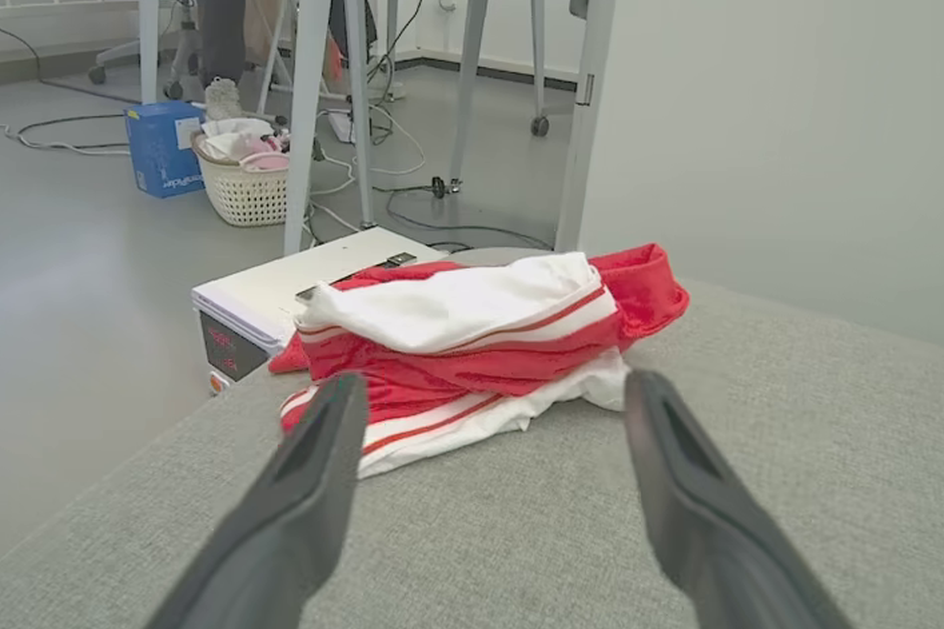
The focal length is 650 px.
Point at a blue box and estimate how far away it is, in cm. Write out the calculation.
Pixel: (164, 124)
Edge pixels: (163, 102), (165, 197)
Size in the image = √((165 - 163)² + (197 - 102)²) = 95 px
Actual size ≈ 21.5 cm
Depth = focal length · actual size / size in the image = 650 · 21.5 / 95 = 147.1 cm
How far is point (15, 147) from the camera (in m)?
1.896
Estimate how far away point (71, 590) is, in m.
0.254
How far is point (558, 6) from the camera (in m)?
2.622
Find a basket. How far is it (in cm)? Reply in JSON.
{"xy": [247, 194], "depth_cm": 137.1}
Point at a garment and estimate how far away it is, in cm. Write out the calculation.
Pixel: (478, 345)
Edge pixels: (461, 267), (505, 431)
Size in the image = √((505 - 461)² + (431 - 267)²) = 170 px
Actual size ≈ 8.3 cm
Depth = focal length · actual size / size in the image = 650 · 8.3 / 170 = 31.7 cm
